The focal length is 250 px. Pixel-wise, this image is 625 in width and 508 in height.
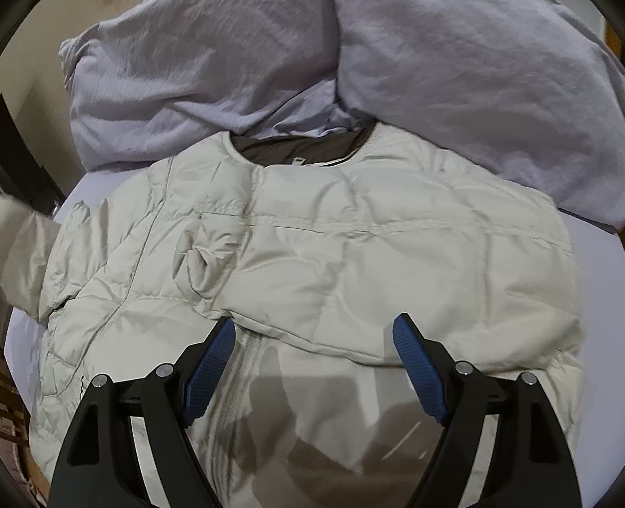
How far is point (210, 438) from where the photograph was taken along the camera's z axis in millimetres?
104

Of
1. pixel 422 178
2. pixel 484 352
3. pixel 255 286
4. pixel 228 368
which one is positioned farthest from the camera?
pixel 422 178

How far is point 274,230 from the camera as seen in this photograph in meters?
0.181

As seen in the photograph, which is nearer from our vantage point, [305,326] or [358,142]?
[305,326]

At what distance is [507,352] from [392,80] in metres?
0.275

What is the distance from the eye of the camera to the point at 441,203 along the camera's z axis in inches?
6.44

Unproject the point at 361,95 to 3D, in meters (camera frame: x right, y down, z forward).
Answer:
(0.059, -0.193, 0.255)

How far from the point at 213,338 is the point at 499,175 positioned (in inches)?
13.16

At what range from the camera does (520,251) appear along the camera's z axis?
12.1 centimetres

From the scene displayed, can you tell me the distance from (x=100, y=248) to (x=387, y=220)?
314mm

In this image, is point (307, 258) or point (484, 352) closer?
point (484, 352)

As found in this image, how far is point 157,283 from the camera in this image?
19.4 centimetres

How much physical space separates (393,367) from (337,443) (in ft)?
0.172

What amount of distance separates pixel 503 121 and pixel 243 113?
328 millimetres

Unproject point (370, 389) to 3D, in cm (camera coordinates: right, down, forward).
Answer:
(3.1, 7.3, 11.8)

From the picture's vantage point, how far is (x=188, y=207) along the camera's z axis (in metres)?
0.240

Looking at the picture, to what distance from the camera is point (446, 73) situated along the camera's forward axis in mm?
179

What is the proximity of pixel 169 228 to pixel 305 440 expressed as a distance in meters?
0.230

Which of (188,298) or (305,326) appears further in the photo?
(188,298)

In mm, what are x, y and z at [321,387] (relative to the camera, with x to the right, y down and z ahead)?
(5, 72, 120)

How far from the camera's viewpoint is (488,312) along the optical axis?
0.112 metres

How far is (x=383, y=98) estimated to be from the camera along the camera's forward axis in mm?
241

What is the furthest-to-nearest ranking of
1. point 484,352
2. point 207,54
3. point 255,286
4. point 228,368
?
point 207,54 → point 255,286 → point 228,368 → point 484,352
